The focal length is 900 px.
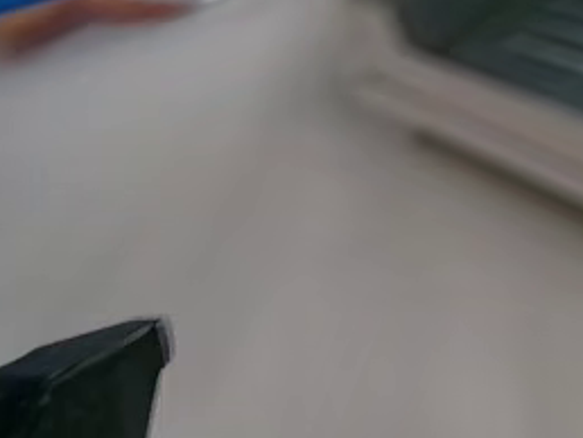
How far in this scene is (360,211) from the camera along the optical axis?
31.6 cm

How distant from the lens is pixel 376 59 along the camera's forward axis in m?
0.321

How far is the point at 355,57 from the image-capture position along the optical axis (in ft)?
1.064

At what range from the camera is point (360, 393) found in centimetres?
24.5

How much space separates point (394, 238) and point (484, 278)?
0.039 m

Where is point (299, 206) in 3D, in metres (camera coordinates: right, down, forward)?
(0.004, -0.004, 0.326)

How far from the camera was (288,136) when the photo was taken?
368 mm

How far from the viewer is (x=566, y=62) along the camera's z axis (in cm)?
30.2

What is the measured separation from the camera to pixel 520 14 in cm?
33.2

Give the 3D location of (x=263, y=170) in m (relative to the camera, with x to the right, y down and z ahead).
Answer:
(-0.010, -0.019, 0.352)

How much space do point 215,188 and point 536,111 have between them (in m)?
0.133

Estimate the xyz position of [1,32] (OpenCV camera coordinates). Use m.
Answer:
(-0.135, -0.088, 0.456)

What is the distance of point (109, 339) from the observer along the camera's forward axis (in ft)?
0.310

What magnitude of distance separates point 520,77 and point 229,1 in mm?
230

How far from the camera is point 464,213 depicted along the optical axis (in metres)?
0.302

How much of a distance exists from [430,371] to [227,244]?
0.326ft
